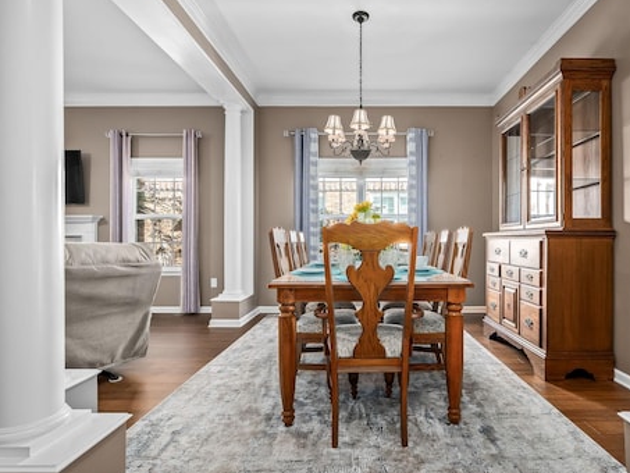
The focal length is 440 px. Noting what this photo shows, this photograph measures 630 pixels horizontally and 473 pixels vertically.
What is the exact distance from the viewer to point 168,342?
4.27 metres

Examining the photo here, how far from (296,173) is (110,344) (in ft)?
10.9

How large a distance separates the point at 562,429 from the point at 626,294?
1.15 metres

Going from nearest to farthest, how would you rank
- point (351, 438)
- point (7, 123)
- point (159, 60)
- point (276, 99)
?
point (7, 123), point (351, 438), point (159, 60), point (276, 99)

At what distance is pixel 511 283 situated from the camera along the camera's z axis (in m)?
3.44

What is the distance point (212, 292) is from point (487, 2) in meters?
4.64

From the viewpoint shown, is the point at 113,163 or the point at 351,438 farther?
the point at 113,163

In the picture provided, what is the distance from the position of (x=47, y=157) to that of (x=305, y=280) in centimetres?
121

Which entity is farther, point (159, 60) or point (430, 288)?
point (159, 60)

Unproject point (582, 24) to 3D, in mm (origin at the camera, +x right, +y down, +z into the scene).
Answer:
(2156, -1713, 3301)

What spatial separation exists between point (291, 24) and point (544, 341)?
10.9 feet

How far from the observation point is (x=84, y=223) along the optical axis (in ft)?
20.0

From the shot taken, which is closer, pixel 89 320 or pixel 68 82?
pixel 89 320

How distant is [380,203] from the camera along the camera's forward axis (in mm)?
5863

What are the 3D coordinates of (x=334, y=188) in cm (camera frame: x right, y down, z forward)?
(28, -65, 592)

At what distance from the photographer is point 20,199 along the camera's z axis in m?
1.46

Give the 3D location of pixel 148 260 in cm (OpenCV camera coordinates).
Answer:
(-115, 17, 321)

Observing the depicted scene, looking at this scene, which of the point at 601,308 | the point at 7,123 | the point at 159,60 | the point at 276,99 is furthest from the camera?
the point at 276,99

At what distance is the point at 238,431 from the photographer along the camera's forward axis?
86.1 inches

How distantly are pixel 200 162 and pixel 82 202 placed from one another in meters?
1.66

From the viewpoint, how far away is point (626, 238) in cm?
265

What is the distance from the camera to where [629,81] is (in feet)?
8.68

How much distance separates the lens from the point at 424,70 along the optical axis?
15.9ft
